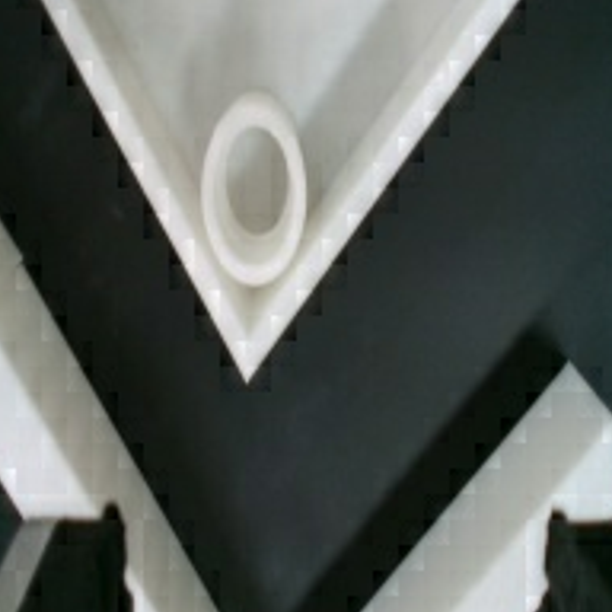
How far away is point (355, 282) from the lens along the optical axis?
0.19 meters

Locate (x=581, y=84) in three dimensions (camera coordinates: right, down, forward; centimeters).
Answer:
(10.1, -4.6, 18.4)

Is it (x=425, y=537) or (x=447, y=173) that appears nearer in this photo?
(x=447, y=173)

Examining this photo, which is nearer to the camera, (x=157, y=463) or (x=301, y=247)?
(x=301, y=247)

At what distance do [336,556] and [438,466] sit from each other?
0.05 m

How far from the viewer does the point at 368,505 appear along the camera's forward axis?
0.689 feet

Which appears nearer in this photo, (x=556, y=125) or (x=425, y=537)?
(x=556, y=125)

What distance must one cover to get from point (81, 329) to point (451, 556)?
15.0 centimetres

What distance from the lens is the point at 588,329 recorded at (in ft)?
0.66

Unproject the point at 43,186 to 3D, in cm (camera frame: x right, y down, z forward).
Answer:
(-9.4, -2.4, 18.0)

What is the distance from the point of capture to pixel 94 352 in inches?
7.57

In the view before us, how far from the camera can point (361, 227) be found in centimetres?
18.9

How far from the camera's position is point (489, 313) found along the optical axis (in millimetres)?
198

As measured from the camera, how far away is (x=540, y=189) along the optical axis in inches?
7.50

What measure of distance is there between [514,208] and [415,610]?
9.3cm

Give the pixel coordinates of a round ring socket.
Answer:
(253, 189)

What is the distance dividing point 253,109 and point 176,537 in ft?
0.35

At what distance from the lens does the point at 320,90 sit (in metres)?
0.18
